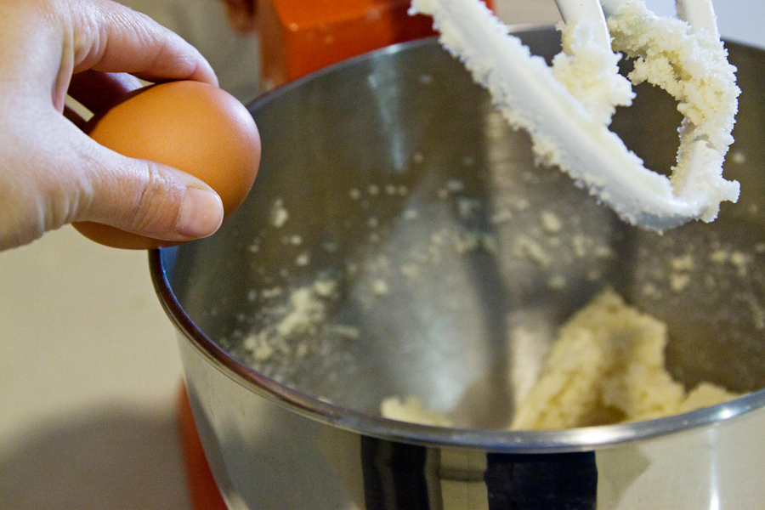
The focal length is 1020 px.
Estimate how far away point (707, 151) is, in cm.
25.2
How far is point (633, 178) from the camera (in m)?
0.233
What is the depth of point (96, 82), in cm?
30.3
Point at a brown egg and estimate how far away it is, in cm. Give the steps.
Pixel: (180, 144)
Endpoints: (73, 223), (252, 118)
Apparent size = sqrt((252 - 73)**2 + (223 - 118)**2) = 208 px
Actual size ~ 5.5 cm
Distance = focal length * actual size / apparent size = 1020 * 5.5 / 208 = 27.0 cm
